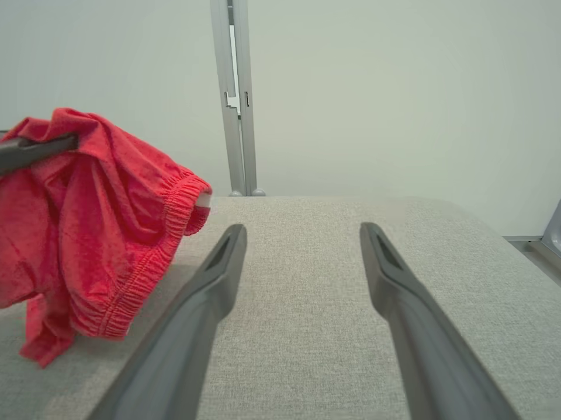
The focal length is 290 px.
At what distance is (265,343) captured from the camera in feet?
0.728

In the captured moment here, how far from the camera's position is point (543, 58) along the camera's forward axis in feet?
1.916

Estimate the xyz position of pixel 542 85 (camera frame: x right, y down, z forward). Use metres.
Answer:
(0.603, -0.288, 0.611)

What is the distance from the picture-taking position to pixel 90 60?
57.5 centimetres

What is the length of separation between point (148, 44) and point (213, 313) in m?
0.649

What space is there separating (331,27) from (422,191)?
1.488ft

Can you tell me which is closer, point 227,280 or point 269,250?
point 227,280

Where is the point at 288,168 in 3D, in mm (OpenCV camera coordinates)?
(20, -103, 702)

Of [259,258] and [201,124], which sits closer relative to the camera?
[259,258]

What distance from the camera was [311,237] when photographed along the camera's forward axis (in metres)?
0.343

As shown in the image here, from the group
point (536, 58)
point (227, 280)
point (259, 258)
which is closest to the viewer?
point (227, 280)

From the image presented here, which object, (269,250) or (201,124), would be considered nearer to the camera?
(269,250)

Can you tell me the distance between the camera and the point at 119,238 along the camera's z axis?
0.190 metres

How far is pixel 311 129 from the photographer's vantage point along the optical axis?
65.6cm

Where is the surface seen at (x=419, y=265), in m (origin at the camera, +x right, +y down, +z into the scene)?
(0.150, 0.060, 0.301)

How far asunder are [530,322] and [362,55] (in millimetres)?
549

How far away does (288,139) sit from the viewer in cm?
66.8

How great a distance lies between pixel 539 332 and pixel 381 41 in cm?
56.7

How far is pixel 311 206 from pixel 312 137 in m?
0.302

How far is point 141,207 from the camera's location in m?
0.194

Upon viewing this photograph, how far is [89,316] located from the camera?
0.185 metres

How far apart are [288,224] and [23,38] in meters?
0.653

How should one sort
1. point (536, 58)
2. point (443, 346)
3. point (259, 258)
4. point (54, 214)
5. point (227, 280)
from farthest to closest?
point (536, 58) > point (259, 258) > point (54, 214) > point (227, 280) > point (443, 346)
